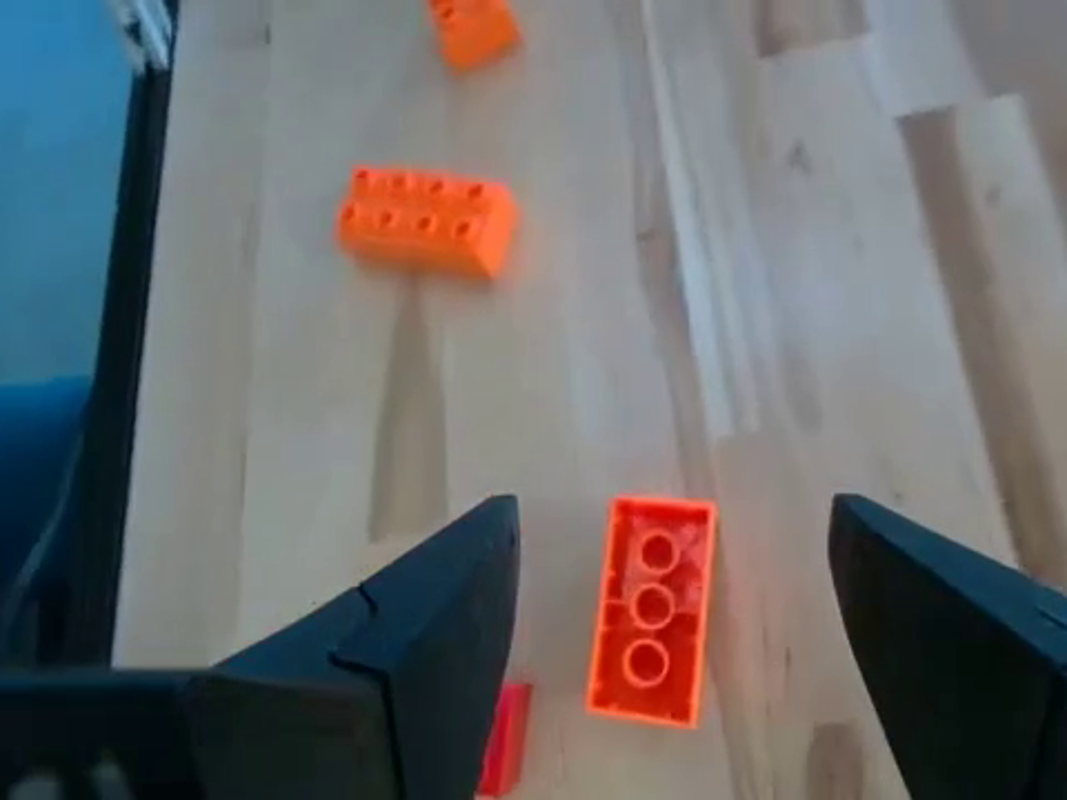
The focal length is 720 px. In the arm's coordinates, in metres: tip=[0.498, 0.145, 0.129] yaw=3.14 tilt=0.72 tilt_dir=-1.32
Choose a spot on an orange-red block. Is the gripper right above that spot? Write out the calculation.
Orange-red block: at (652, 610)
Spot straight below the gripper: (731, 591)
Gap right in the image ≈ -0.023 m
Gap up in the image ≈ -0.007 m
Image right, in the arm's axes = (cos(yaw), sin(yaw)) = (cos(3.14), sin(3.14)) = (-1.000, 0.002)
Image up, in the arm's axes = (-sin(yaw), cos(yaw)) = (-0.002, -1.000)
Move = gap right × image right + gap up × image up = -0.023 × (-1.000, 0.002) + (-0.007) × (-0.002, -1.000) = (0.023, 0.007) m
New position = tip + move = (0.498, 0.145) + (0.023, 0.007) = (0.521, 0.152) m
Length of the move = √(0.023² + 0.007²) = 0.024 m
Lined up (within 0.02 m)? 0.024 ≥ 0.02, so no
